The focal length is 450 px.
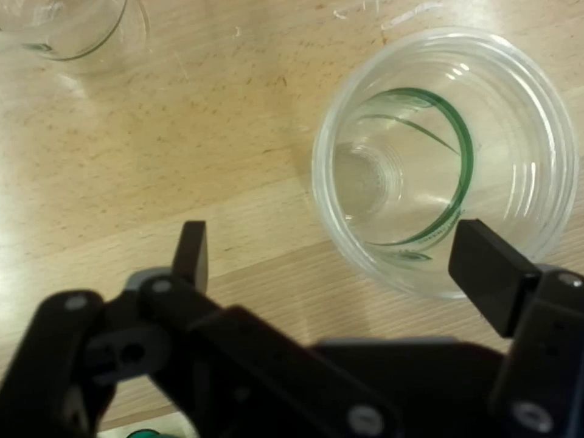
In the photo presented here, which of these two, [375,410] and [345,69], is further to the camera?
[345,69]

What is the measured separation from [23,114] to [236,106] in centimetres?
12.2

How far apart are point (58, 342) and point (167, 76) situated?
0.206 m

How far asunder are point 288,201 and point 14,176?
15.9 cm

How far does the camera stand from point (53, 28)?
0.808 ft

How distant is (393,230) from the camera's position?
0.283m

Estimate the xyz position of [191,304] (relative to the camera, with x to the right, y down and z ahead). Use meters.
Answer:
(-0.023, 0.019, 0.099)

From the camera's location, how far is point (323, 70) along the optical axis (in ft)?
0.897

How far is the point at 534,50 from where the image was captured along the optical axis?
0.296 m

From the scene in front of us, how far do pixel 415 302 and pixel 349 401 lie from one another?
0.748 feet

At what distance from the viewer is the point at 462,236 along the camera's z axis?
0.515 feet

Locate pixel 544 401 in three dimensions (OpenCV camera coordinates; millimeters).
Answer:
(39, 28, 71)

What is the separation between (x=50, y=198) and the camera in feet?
0.815

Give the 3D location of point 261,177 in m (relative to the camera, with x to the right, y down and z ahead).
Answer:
(-0.019, -0.025, 0.269)

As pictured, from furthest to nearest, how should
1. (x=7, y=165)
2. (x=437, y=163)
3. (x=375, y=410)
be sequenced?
(x=437, y=163), (x=7, y=165), (x=375, y=410)

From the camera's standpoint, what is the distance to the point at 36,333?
0.088m

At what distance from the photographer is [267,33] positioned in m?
0.267

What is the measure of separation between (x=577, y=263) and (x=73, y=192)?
31.8 cm

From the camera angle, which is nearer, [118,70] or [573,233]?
[118,70]

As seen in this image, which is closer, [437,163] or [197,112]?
[197,112]

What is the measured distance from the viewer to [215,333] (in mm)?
85

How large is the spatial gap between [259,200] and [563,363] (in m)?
0.203

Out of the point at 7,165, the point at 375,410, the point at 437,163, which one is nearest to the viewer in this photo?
the point at 375,410
